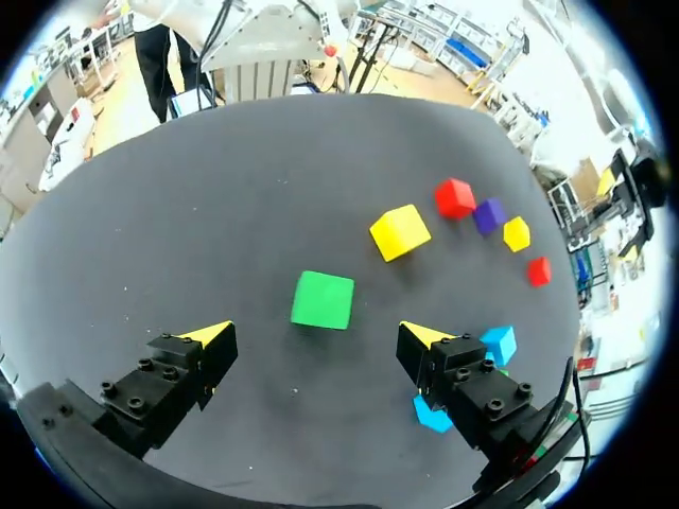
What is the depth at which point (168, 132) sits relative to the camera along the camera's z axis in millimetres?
166

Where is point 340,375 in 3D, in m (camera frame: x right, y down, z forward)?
(0.011, 0.090, 0.137)

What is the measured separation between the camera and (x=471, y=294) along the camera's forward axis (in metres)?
0.186

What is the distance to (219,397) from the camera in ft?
0.369

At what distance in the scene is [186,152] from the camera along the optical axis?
164mm

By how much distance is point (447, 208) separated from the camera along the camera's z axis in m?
0.196

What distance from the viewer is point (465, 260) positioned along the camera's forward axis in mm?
197

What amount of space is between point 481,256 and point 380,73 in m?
2.517

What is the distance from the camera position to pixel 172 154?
0.160 metres

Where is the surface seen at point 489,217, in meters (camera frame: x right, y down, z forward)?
(0.186, -0.032, 0.201)

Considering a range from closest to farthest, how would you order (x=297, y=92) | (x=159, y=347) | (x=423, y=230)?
(x=159, y=347) → (x=423, y=230) → (x=297, y=92)

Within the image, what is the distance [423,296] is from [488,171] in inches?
10.52

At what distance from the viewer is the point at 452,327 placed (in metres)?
0.169

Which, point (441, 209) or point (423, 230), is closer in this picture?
point (423, 230)

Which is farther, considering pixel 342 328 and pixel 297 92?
pixel 297 92

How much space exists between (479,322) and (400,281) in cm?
10.7

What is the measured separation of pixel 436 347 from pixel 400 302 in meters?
0.100

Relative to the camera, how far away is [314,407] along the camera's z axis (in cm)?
12.5

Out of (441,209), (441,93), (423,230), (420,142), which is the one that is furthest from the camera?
(441,93)

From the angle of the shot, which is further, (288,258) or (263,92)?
(263,92)

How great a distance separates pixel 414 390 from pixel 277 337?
0.386 ft

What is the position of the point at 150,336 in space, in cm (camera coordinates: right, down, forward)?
(-12.2, 6.3, 11.2)

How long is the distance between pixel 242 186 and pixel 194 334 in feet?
0.405
